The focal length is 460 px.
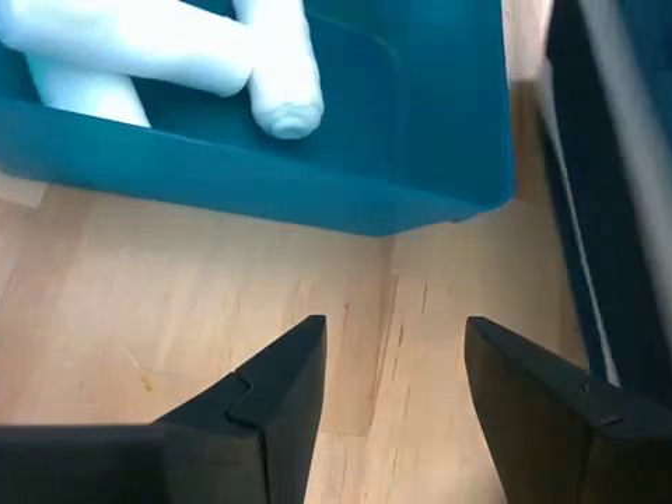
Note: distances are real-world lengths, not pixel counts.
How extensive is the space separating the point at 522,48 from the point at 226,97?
21.0 centimetres

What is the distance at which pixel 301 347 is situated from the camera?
0.085 metres

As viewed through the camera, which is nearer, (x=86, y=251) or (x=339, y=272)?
(x=86, y=251)

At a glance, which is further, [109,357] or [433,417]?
[433,417]

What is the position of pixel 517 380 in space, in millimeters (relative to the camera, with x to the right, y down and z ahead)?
(32, 23, 78)

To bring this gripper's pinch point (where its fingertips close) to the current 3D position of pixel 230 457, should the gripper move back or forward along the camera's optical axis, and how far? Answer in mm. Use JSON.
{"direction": "back", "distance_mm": 63}

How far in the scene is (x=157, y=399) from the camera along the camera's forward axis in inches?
6.45

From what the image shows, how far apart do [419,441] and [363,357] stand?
0.152ft

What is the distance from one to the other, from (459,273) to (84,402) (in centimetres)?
17.1

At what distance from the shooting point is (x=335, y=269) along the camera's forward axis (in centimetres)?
20.3

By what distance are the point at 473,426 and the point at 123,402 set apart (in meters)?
0.153

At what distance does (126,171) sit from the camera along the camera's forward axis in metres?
0.147

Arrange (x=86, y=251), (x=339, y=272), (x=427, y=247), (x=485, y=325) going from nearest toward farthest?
(x=485, y=325) → (x=86, y=251) → (x=339, y=272) → (x=427, y=247)

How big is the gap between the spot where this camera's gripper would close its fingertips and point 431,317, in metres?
0.114

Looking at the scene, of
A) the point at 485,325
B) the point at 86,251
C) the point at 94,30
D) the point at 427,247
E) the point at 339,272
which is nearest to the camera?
the point at 485,325

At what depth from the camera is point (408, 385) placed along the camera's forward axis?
0.204 m

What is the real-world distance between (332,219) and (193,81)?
75 millimetres

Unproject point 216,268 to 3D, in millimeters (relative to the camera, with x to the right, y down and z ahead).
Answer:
(-47, 6, 182)

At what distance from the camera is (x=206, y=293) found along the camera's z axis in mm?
179

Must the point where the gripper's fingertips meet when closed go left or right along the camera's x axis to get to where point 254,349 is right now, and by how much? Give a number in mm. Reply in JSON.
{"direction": "left", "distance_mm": 49}

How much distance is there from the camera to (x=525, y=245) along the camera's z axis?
0.835 ft

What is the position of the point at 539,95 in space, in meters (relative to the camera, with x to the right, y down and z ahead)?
(0.134, -0.102, 0.287)

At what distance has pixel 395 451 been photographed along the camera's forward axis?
0.195 m

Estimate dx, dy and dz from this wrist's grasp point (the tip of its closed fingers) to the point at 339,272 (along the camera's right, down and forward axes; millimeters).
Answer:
(-15, -10, 95)

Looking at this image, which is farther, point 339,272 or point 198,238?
point 339,272

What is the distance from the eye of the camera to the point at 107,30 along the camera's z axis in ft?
0.473
